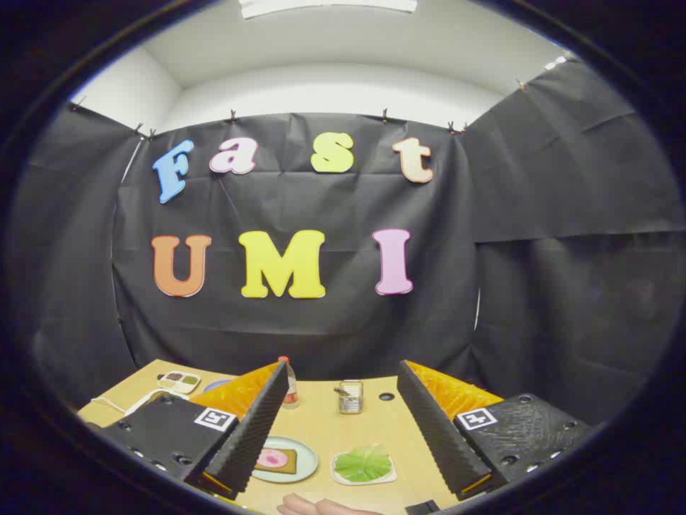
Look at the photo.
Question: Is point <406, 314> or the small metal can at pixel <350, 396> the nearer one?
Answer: The small metal can at pixel <350, 396>

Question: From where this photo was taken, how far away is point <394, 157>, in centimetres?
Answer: 98.7 centimetres

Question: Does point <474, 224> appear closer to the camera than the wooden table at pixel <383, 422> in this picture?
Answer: Nope

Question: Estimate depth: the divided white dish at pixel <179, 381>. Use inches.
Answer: 21.8 inches

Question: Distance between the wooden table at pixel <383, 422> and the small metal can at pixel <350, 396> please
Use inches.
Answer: 5.7 inches

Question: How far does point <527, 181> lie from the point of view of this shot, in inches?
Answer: 25.0 inches

